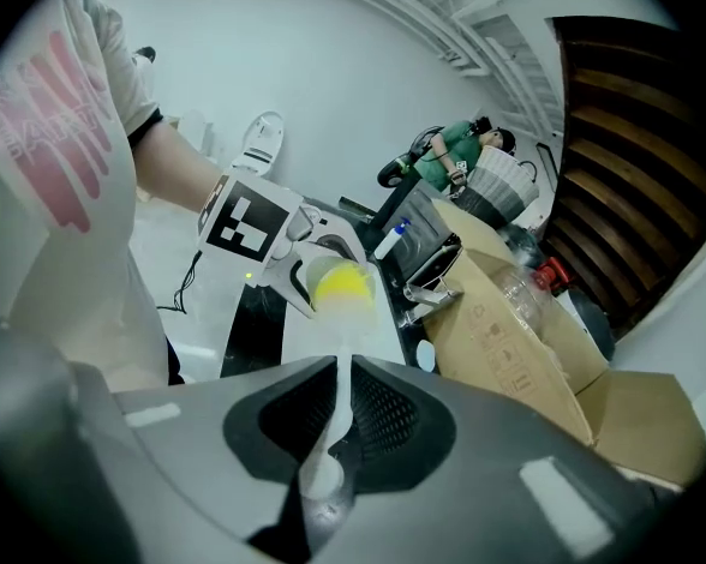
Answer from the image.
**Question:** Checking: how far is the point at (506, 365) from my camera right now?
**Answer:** around 28.7 centimeters

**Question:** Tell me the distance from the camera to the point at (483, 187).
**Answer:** around 83.2 centimeters

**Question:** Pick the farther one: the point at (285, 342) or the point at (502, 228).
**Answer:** the point at (502, 228)

